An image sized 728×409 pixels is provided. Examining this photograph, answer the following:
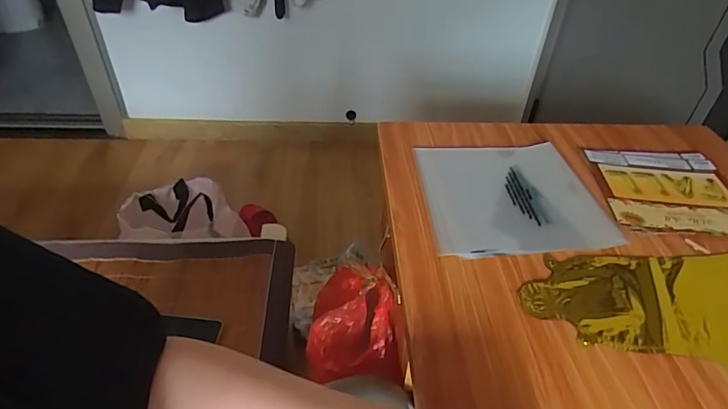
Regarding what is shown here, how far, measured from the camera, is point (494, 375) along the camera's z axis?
37.5cm

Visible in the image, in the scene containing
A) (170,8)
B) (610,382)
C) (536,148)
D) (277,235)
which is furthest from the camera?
(170,8)

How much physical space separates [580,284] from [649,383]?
110 mm

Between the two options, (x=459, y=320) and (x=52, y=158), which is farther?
(x=52, y=158)

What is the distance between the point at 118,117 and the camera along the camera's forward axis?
186.8 centimetres

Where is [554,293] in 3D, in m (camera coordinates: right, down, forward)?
(0.191, 0.089, 0.441)

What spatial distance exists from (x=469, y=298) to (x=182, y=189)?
1.127m

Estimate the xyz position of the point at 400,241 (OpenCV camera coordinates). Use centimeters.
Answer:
(4.1, 4.0, 49.5)

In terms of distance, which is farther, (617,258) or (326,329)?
(326,329)

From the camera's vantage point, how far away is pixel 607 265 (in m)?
0.471

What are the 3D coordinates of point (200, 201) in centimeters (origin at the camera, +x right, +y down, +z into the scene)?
(-36.0, -0.7, 103.2)

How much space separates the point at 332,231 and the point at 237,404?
1620 millimetres

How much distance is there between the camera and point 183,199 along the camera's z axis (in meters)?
1.366

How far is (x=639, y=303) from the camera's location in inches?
17.20

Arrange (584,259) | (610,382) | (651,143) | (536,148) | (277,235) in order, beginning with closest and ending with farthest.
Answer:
(610,382) < (584,259) < (536,148) < (651,143) < (277,235)

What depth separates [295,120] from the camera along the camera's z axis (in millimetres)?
1916

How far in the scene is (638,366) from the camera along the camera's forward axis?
383mm

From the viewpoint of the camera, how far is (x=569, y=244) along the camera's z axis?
49.1 centimetres

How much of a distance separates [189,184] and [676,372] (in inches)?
50.36

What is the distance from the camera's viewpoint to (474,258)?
1.558ft

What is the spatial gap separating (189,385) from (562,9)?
5.303ft

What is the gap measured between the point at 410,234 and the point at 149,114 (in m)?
1.737

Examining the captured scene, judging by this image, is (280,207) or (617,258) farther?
(280,207)
